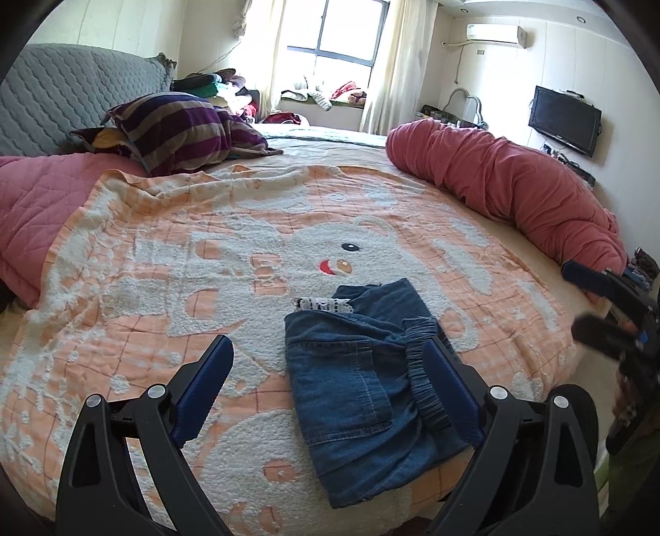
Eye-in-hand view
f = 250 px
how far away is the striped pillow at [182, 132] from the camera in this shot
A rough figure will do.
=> Its depth is about 52cm.
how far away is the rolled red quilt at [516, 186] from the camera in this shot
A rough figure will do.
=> Its depth is about 61cm.
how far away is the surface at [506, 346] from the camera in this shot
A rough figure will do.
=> Its depth is about 29cm.
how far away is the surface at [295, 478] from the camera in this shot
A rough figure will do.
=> Its depth is about 15cm.
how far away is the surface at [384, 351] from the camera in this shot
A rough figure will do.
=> Its depth is about 22cm.
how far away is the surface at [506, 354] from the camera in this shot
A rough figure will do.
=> Its depth is about 28cm.
